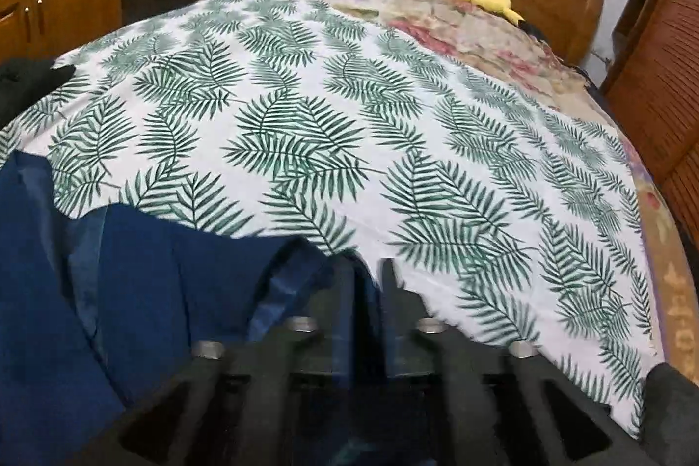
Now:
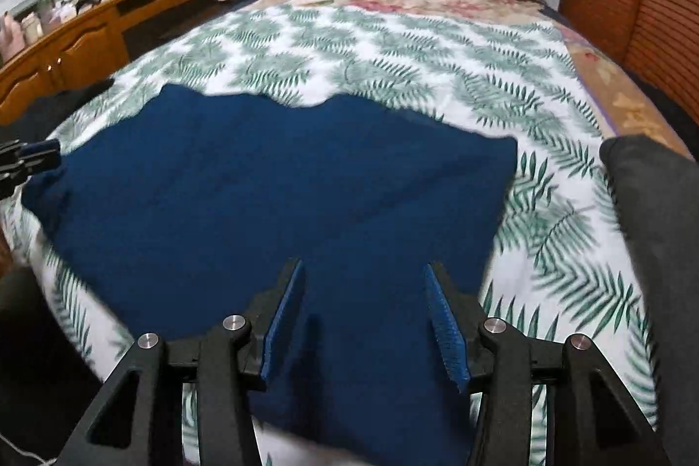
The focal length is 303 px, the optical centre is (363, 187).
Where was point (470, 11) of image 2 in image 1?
[525, 75]
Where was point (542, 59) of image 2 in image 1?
[610, 192]
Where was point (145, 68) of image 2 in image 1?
[122, 52]
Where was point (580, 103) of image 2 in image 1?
[640, 277]
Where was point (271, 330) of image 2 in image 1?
on the gripper
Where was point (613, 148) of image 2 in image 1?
[664, 383]
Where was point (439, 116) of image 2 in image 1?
[530, 319]
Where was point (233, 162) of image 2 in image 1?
hidden
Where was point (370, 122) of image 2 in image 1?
hidden
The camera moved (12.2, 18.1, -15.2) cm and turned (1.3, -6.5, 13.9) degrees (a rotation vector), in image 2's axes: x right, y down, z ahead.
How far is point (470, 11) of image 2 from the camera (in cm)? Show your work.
Same point in image 1: (525, 75)
Lens distortion: too large to triangulate
Depth ≈ 91.8 cm
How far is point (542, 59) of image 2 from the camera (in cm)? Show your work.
Same point in image 1: (610, 192)
Lens distortion: too large to triangulate
Depth ≈ 53.8 cm
